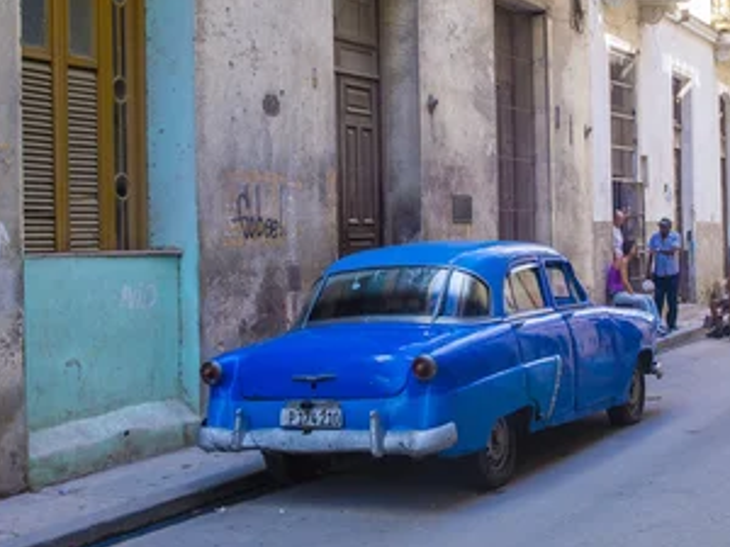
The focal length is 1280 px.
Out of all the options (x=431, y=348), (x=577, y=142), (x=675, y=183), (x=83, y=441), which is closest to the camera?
(x=431, y=348)

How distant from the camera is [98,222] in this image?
33.2 ft

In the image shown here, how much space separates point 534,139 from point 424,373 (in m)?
10.6

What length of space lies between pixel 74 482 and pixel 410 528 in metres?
2.67

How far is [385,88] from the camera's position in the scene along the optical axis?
46.7 feet

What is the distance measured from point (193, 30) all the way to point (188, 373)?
2730 mm

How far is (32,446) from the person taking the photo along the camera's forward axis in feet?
28.8

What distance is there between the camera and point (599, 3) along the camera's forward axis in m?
19.6

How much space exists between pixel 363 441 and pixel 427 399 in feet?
1.50

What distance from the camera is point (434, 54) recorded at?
14.5 metres

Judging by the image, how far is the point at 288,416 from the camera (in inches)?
311

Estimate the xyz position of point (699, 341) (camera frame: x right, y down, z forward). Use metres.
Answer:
(4.82, 0.99, 18.27)

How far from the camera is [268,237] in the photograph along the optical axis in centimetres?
1121

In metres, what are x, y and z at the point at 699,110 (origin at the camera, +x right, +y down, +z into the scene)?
(6.55, -3.19, 24.66)

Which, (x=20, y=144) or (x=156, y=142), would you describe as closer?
(x=20, y=144)

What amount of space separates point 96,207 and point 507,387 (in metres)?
3.73

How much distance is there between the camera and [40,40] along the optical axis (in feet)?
31.4

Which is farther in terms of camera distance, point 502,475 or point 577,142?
point 577,142

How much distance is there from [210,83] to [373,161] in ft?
13.1

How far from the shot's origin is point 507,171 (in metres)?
17.2

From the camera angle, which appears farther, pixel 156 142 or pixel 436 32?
pixel 436 32

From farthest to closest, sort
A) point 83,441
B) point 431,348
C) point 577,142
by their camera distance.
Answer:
1. point 577,142
2. point 83,441
3. point 431,348

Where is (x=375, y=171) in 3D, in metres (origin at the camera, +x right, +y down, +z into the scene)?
(0.12, -1.13, 14.19)
